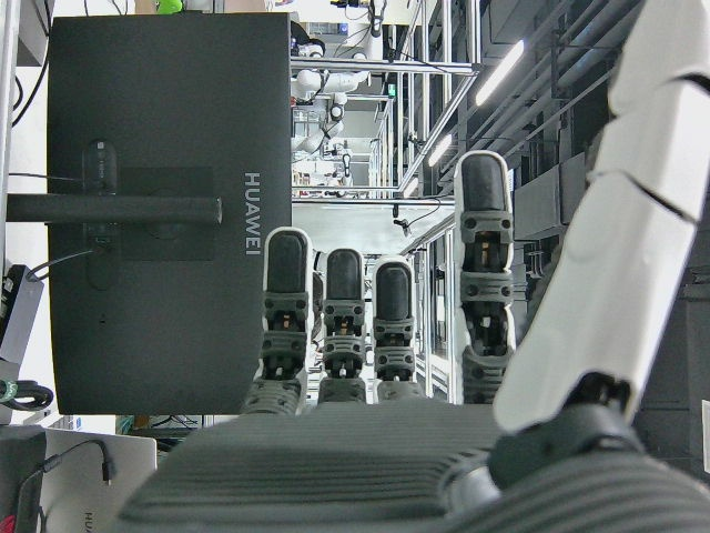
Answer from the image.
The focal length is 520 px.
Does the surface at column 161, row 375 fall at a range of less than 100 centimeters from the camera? yes
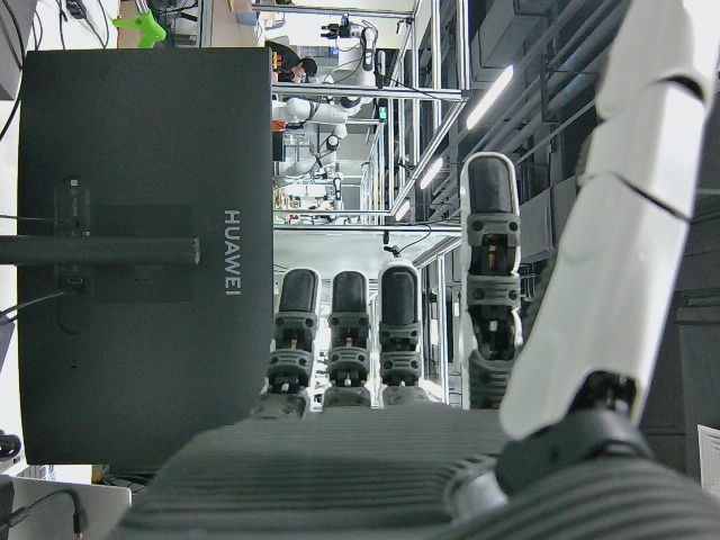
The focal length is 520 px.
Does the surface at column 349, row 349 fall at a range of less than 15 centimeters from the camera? no
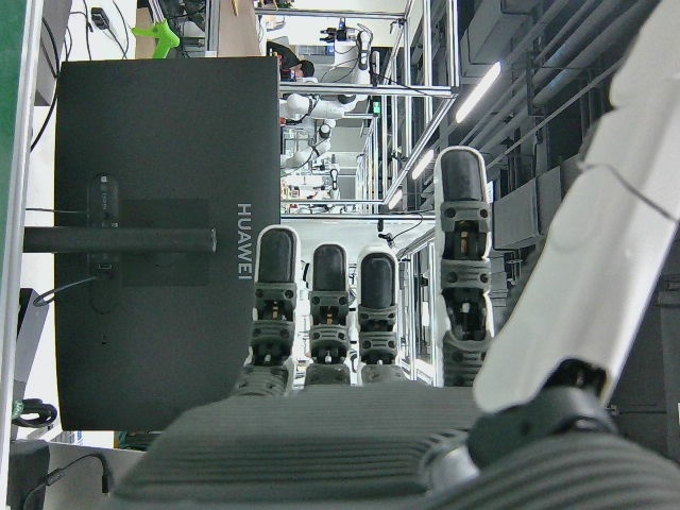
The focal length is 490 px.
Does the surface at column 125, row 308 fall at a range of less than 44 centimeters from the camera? no
